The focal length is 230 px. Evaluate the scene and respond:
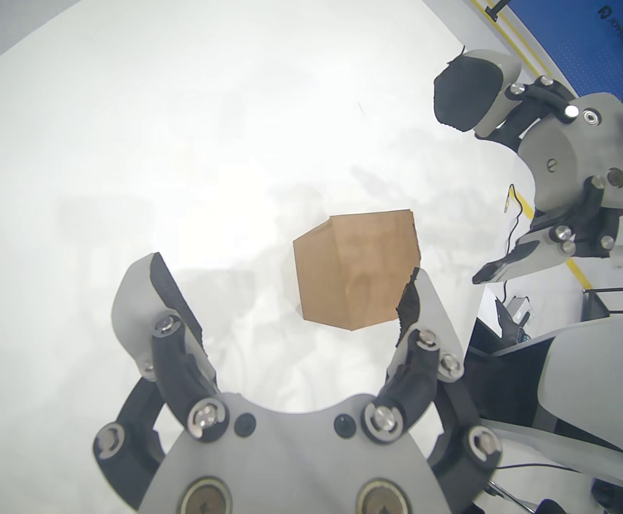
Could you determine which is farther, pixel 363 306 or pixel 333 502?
pixel 363 306

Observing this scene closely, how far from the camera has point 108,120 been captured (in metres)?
0.19

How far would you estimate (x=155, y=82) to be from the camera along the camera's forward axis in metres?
0.20

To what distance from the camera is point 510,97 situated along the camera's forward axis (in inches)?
5.24

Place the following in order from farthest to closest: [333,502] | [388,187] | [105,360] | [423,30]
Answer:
[423,30]
[388,187]
[105,360]
[333,502]

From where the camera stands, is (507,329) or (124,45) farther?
(507,329)

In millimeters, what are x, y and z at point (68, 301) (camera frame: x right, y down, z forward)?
(-171, 30, 163)

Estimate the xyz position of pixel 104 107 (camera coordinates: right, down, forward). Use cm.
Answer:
(-16.6, -13.2, 18.7)

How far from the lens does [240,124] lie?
233 mm

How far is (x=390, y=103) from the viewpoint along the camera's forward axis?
31.8cm

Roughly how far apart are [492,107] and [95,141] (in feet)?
0.99

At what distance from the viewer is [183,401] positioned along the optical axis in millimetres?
62

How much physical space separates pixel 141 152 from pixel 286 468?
242 millimetres

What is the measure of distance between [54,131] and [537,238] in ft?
1.16

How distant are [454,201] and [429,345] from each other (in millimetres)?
346

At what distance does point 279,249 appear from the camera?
0.760 feet

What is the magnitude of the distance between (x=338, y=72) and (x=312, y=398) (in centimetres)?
38.5

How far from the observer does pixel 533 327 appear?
132.2 centimetres

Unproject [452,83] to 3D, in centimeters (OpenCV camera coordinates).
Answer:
(10.8, -12.3, 15.2)

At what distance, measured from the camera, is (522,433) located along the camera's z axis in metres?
0.38

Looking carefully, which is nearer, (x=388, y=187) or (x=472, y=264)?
(x=388, y=187)

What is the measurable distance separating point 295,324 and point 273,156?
173 mm

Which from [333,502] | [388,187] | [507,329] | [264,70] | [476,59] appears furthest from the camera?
[507,329]
